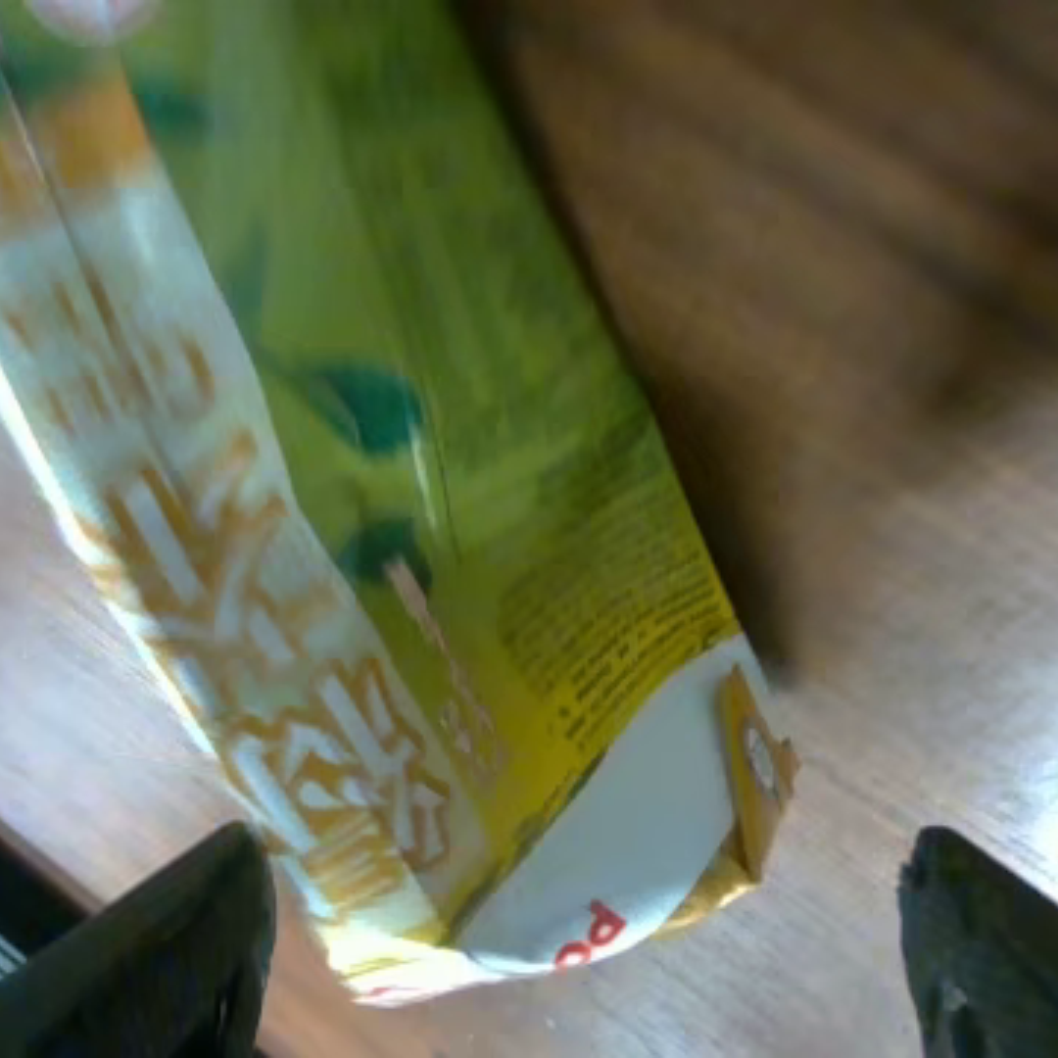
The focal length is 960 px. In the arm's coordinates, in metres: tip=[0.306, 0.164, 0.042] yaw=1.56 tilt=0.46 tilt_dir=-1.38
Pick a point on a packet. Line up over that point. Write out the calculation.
Packet: pixel (210, 204)
Where the gripper would land: (656, 753)
Error right in the picture: about -0.039 m
Error up in the picture: about 0.061 m
Picture right, in the arm's axes = (cos(yaw), sin(yaw)) = (cos(1.56), sin(1.56)) = (0.011, 1.000)
Picture up, in the arm's axes = (-sin(yaw), cos(yaw)) = (-1.000, 0.011)
Move = error right * picture right + error up * picture up = -0.039 * (0.011, 1.000) + 0.061 * (-1.000, 0.011) = (-0.061, -0.038) m
Goal = tip + move = (0.306, 0.164) + (-0.061, -0.038) = (0.245, 0.126) m
Length of the move = sqrt((-0.061)^2 + (-0.038)^2) = 0.072 m
Lined up to begin with (within 0.02 m)? 0.072 >= 0.02, so no
